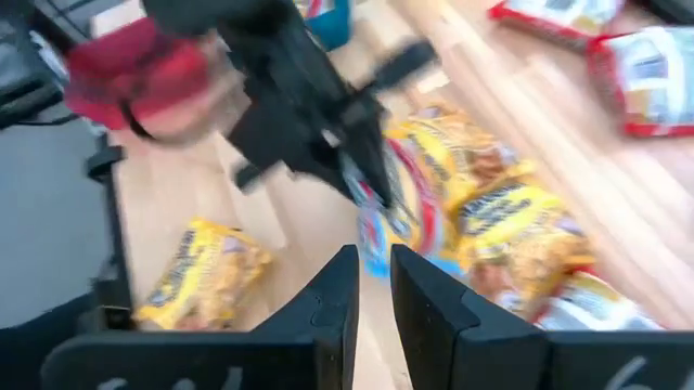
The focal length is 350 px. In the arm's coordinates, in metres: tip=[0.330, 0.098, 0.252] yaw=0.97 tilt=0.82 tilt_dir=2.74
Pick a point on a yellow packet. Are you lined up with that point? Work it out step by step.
Yellow packet: at (220, 261)
Going straight down, the gripper lands at: (413, 329)
Error right in the image ≈ -0.193 m
Error up in the image ≈ 0.067 m
Image right, in the arm's axes = (cos(yaw), sin(yaw)) = (cos(0.97), sin(0.97)) = (0.565, 0.825)
Image up, in the arm's axes = (-sin(yaw), cos(yaw)) = (-0.825, 0.565)
Move = error right × image right + error up × image up = -0.193 × (0.565, 0.825) + 0.067 × (-0.825, 0.565) = (-0.164, -0.121) m
New position = tip + move = (0.330, 0.098) + (-0.164, -0.121) = (0.166, -0.023) m
Length of the move = √((-0.164)² + (-0.121)²) = 0.204 m
Lined up (within 0.02 m)? 0.204 ≥ 0.02, so no
